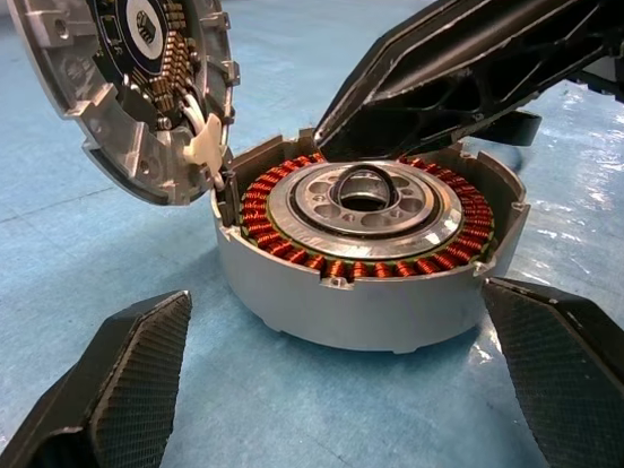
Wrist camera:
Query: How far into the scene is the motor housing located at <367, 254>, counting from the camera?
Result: ~11.8 centimeters
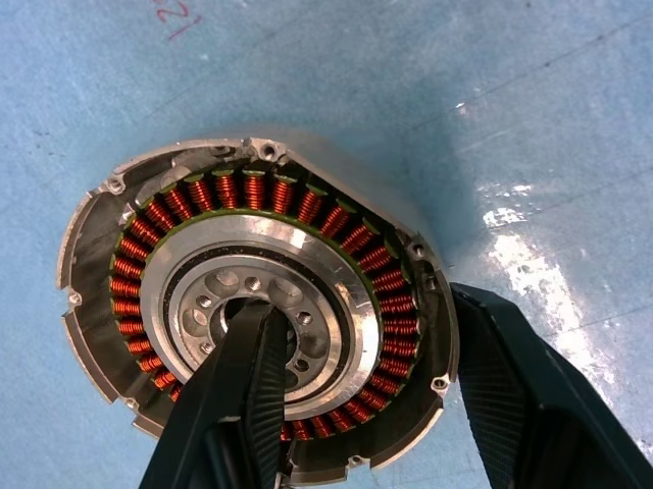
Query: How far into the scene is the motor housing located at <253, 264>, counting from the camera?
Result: ~9.2 centimeters
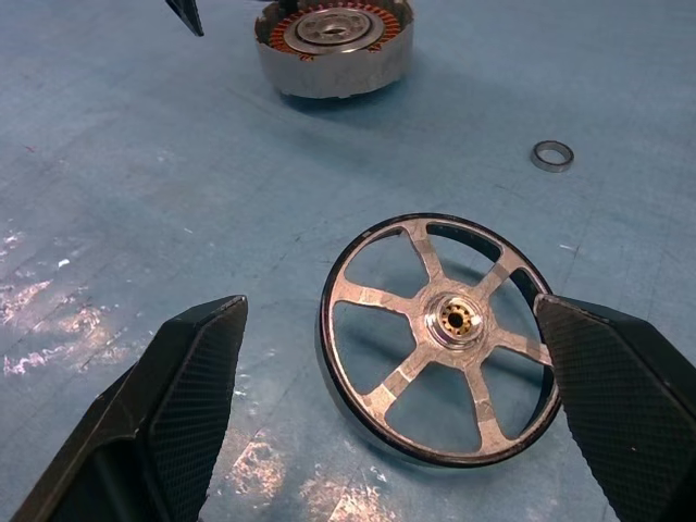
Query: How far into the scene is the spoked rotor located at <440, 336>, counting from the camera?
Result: ~14.4 centimeters
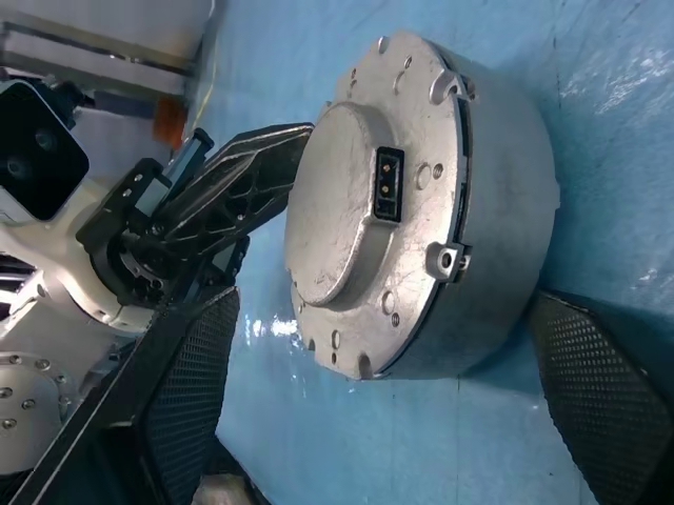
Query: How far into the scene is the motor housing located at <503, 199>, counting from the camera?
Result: ~8.1 centimeters
